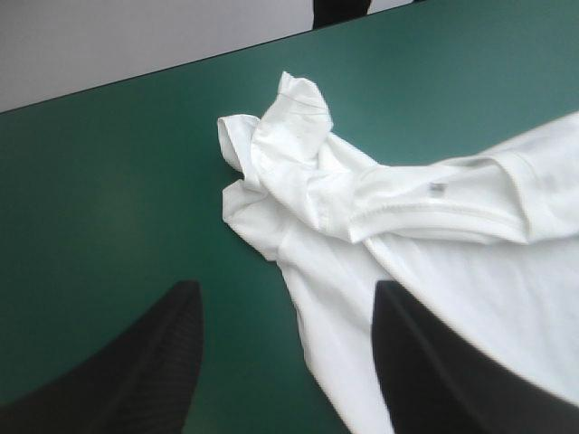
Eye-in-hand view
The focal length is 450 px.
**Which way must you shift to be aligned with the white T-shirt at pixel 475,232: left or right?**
right

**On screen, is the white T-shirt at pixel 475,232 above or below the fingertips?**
above

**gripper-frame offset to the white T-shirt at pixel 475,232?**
right by 163 mm / down by 95 mm / forward by 246 mm

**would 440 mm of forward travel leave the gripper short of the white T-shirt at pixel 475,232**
no

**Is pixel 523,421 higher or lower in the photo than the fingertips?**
lower

